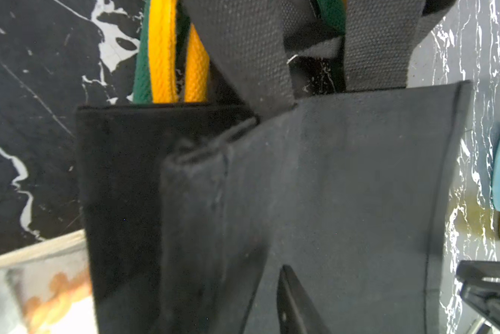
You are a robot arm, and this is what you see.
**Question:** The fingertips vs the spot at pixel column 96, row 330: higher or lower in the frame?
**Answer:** higher

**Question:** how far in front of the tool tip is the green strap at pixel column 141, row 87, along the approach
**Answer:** about 0.053 metres

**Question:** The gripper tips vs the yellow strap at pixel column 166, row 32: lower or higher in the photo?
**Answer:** lower

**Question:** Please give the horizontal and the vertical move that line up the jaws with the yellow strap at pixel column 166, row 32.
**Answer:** left: 0.033 metres; up: 0.077 metres

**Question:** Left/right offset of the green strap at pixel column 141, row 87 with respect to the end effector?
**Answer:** left: 0.047 metres

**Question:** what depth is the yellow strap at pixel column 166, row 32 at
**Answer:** about 0.108 metres

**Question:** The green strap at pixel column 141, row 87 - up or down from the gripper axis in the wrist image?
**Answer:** up

